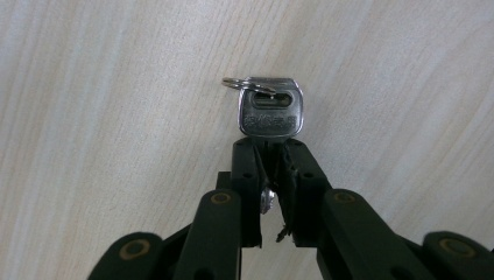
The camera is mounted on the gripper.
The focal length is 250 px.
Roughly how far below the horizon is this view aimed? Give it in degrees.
76 deg.
